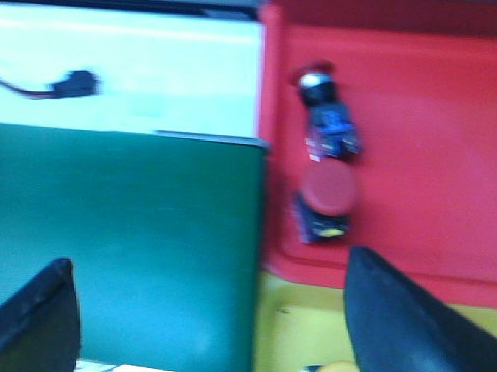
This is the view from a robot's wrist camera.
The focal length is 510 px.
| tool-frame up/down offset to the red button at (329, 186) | Down 6 cm. |
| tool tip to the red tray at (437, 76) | 38 cm. |
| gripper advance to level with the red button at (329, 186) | 20 cm. |
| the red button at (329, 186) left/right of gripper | Right. |
